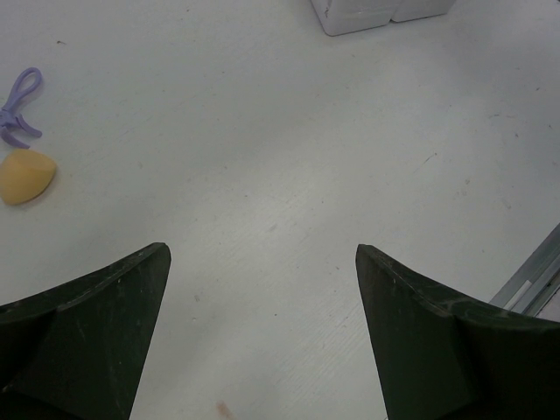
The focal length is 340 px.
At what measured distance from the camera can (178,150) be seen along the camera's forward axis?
370 millimetres

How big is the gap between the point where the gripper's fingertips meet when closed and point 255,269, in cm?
20.1

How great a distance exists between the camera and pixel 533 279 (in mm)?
376

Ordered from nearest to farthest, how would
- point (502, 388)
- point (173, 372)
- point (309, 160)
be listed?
point (502, 388), point (173, 372), point (309, 160)

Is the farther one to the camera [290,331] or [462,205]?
[462,205]

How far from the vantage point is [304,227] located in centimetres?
36.3

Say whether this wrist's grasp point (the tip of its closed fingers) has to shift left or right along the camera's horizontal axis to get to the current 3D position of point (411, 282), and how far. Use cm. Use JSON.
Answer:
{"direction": "right", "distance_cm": 4.5}

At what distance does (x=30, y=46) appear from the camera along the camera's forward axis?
0.38 meters

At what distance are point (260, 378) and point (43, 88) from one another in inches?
14.96

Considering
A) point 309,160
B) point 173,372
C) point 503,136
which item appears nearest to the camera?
point 173,372

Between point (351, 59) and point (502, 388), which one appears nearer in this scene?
point (502, 388)

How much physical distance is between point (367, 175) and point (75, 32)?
0.37 m

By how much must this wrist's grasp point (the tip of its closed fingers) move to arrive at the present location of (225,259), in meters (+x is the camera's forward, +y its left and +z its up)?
(0.196, 0.043, -0.029)

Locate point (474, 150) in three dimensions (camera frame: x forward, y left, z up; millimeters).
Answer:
(410, -243, 75)

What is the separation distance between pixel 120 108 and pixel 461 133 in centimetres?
40.0

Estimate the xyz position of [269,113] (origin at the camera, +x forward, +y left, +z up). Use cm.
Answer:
(39.4, 0.5, 11.5)

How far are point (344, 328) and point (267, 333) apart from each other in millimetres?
77

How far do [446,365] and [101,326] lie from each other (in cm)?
8.7

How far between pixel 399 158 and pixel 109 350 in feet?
1.21

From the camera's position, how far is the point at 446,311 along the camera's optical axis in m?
0.08

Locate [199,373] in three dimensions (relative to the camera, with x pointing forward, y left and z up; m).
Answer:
(0.315, 0.069, -0.148)

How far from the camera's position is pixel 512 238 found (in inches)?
15.18

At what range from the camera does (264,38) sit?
0.42 metres

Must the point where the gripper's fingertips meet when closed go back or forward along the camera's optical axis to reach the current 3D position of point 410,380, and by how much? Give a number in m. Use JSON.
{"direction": "back", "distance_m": 0.059}

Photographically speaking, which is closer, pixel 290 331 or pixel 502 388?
pixel 502 388

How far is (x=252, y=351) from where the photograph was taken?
0.33 m

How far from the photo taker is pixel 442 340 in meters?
0.07
